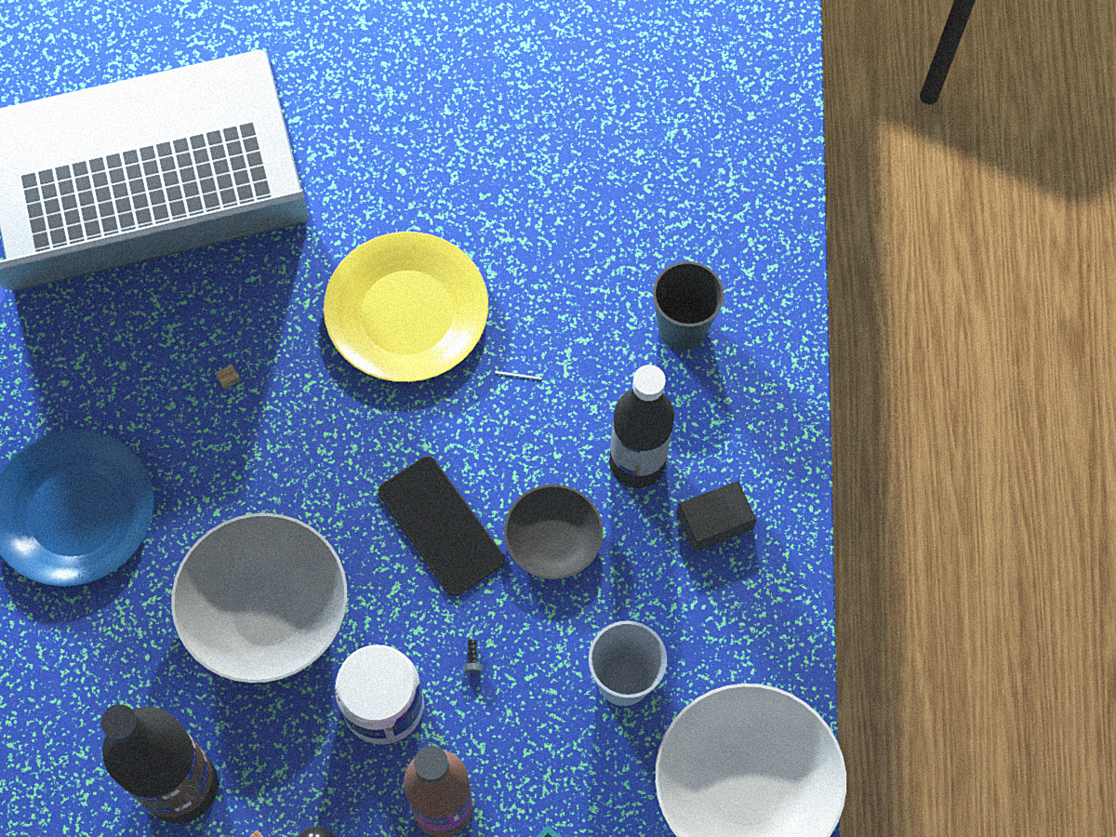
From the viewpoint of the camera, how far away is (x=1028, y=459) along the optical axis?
8.854 ft

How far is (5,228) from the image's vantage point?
2.118m

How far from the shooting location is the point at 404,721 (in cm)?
186.7

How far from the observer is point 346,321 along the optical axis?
208.3 centimetres

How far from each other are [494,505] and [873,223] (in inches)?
40.76

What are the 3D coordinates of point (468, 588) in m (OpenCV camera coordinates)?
(-0.092, 0.175, 1.984)

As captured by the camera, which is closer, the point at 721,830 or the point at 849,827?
the point at 721,830

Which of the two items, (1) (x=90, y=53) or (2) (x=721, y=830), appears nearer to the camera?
(2) (x=721, y=830)

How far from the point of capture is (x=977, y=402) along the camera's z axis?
2.729 metres

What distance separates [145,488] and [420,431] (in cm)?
29.3

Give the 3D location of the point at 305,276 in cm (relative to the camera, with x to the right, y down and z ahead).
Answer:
(-27.7, -15.6, 211.5)

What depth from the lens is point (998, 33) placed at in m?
2.946

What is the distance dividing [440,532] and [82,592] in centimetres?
37.3

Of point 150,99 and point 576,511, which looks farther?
point 150,99

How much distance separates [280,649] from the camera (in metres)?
1.959

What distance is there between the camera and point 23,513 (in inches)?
79.03

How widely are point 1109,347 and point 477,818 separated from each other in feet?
4.322
